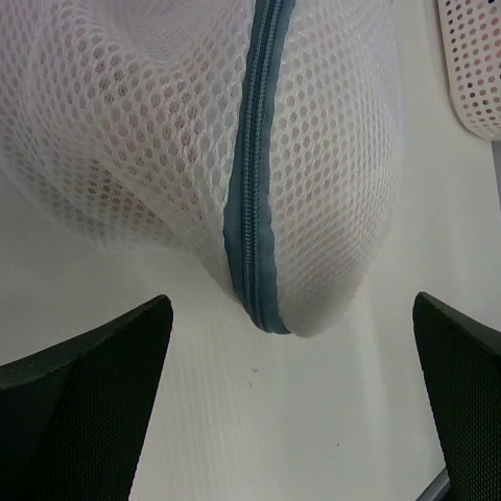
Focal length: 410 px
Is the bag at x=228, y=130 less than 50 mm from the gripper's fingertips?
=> No.
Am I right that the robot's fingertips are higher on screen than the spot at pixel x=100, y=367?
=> Yes.
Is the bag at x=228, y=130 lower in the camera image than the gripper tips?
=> No.
